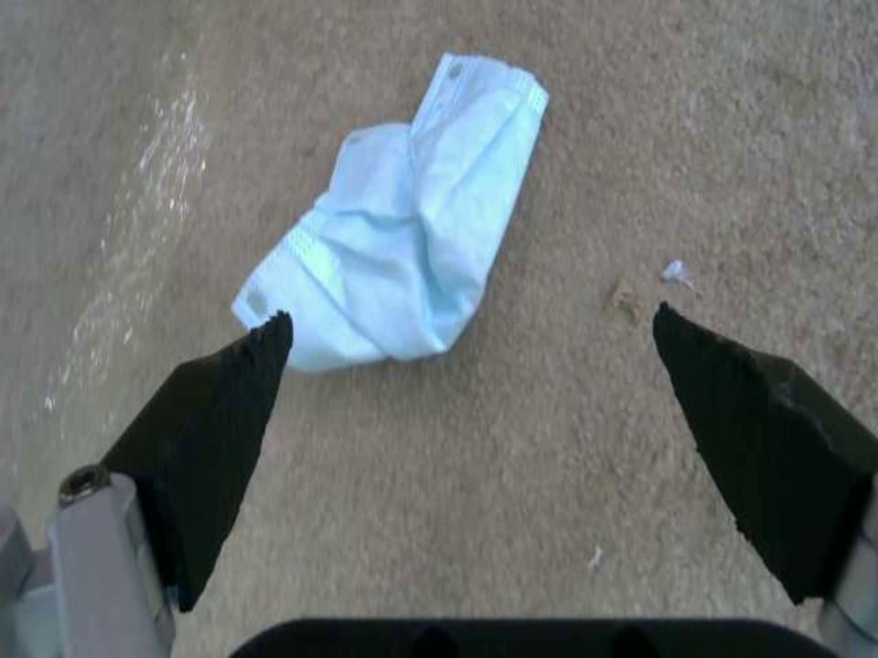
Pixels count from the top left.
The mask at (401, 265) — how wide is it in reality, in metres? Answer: 0.078 m
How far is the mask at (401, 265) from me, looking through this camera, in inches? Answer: 6.6 in
